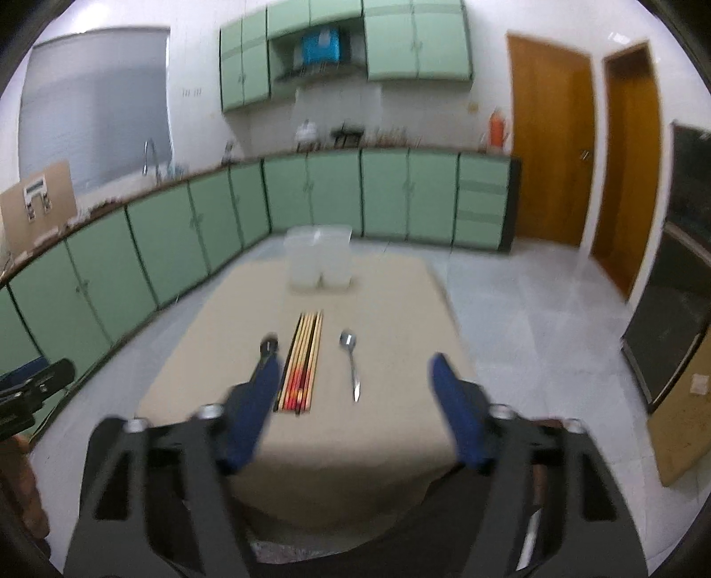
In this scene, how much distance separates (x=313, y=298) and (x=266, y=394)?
1.741 feet

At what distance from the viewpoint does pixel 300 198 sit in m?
2.263

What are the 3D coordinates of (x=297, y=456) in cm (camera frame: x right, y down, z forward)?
(-8.0, 22.0, 31.0)

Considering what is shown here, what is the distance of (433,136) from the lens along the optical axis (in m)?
2.089

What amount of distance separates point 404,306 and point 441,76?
1.872 metres

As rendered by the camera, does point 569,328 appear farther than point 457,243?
No

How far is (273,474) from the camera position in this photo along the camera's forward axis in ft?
1.017

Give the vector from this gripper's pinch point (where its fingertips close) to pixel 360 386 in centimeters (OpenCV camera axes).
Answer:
(0.3, 11.0, 27.6)

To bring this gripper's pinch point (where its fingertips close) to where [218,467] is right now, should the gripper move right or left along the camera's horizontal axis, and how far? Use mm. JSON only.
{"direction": "left", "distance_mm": 37}

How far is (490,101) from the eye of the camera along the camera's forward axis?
1.726 meters

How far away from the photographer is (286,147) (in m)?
2.581

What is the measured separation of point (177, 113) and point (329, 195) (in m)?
1.671

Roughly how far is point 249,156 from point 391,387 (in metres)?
3.107

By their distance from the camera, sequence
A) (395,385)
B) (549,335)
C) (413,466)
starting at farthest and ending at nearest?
(549,335) → (395,385) → (413,466)

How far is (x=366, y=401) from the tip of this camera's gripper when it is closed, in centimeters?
28.2

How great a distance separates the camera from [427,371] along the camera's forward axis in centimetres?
42.3

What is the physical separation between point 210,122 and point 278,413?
282.5 centimetres

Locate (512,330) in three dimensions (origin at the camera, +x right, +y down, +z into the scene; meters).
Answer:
(0.790, 0.196, 1.218)

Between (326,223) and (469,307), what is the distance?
1.437 m

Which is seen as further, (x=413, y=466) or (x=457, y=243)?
(x=457, y=243)

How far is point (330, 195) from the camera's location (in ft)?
7.105

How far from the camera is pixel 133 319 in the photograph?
126.4 centimetres

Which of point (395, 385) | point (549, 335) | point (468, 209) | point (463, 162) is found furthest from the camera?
point (468, 209)

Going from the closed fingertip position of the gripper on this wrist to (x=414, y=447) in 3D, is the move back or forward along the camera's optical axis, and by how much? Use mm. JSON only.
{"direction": "forward", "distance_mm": 182}

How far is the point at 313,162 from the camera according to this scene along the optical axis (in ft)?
6.726

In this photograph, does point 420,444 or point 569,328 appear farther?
point 569,328

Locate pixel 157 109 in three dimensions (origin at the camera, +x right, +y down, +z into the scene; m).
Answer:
(-1.692, -1.541, 1.430)
